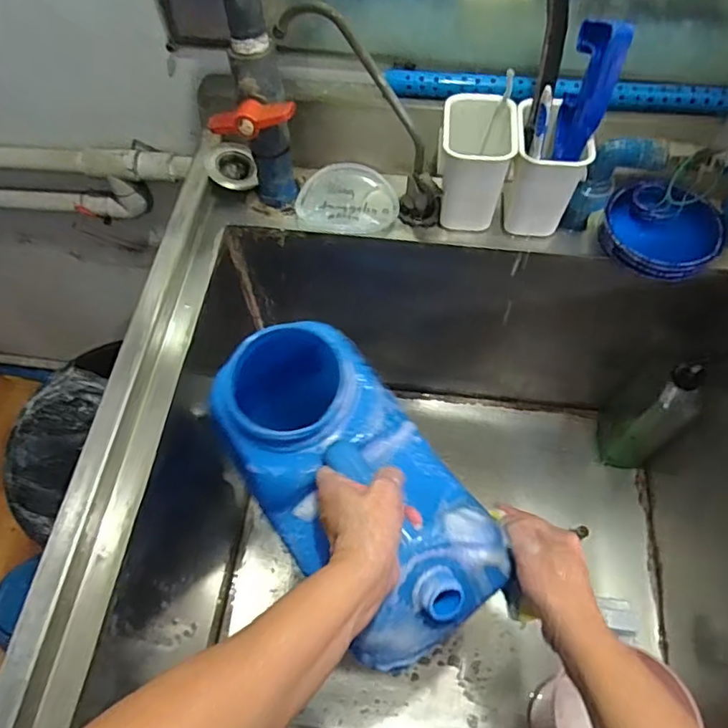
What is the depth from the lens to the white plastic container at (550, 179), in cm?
60.1
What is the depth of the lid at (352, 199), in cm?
65.2
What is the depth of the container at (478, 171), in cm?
60.2
